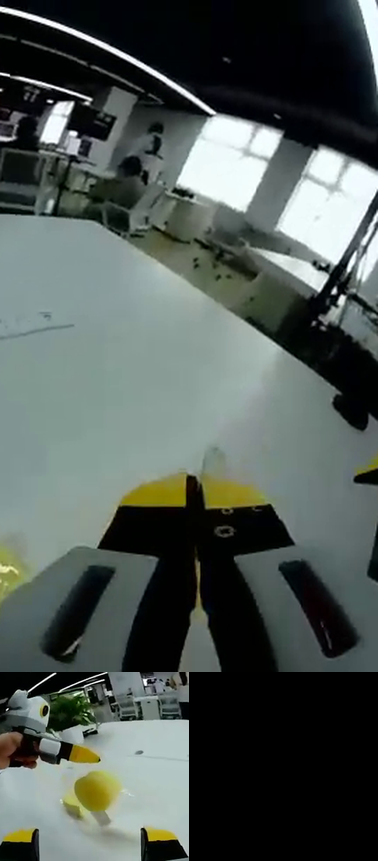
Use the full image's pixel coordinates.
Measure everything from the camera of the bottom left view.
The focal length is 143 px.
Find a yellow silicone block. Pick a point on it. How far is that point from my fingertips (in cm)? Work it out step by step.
Where the fingertips would meet: at (101, 826), depth ≈ 12.8 cm
Yellow silicone block: at (97, 790), depth ≈ 24.3 cm
Forward = object depth - fingertip depth = 24.3 - 12.8 = 11.5 cm
Right of the fingertips ≈ 0.3 cm
Down from the fingertips ≈ -1.6 cm
Distance = √(forward² + right² + down²) = √(11.5² + 0.3² + (-1.6)²) = 11.6 cm
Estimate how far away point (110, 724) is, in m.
1.212
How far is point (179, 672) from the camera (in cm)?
171.3
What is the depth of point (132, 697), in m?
2.932
